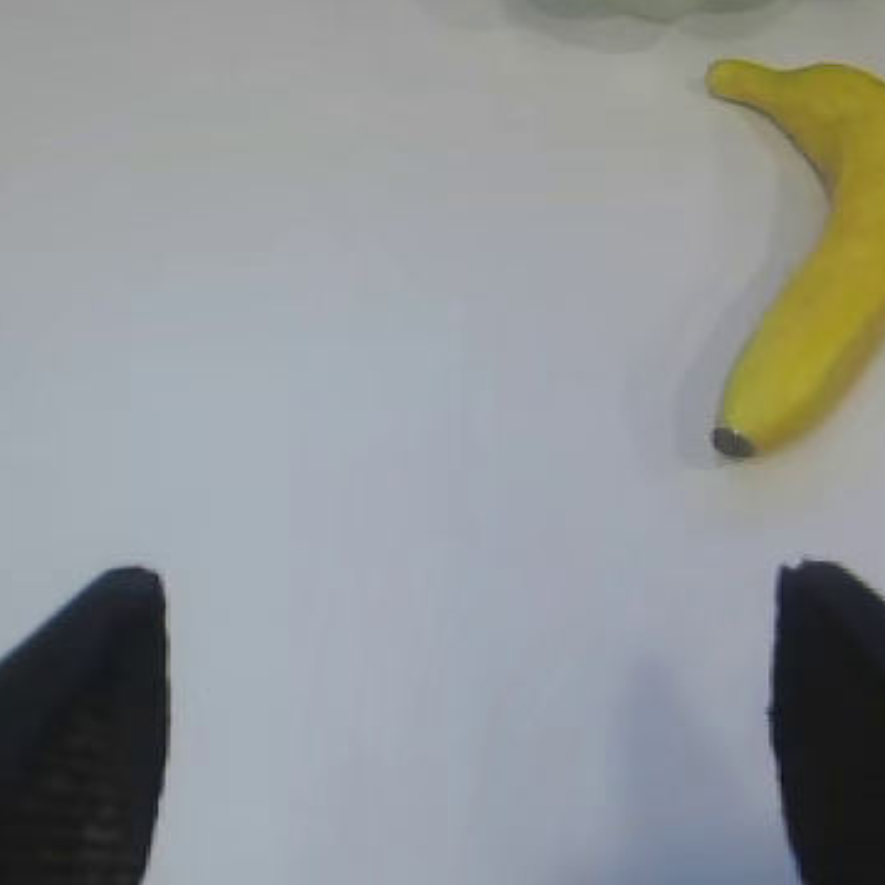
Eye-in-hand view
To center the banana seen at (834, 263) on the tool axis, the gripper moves 126 mm to the right and 55 mm down.
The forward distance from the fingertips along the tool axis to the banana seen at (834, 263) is 293 mm.
